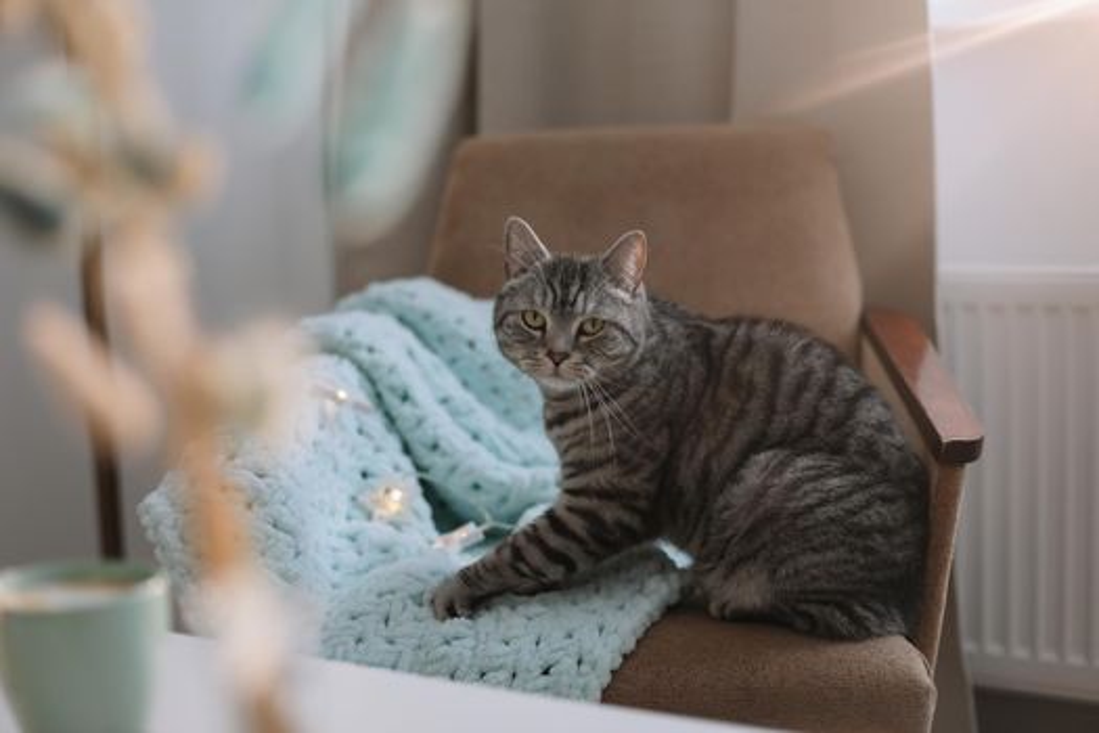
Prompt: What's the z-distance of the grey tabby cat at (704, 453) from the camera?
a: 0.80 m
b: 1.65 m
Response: b

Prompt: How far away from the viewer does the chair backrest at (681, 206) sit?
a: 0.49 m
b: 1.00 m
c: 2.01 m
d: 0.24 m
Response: c

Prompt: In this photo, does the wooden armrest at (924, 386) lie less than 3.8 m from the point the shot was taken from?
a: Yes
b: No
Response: a

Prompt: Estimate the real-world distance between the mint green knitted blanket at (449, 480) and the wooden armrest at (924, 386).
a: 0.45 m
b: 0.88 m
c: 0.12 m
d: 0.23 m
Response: a

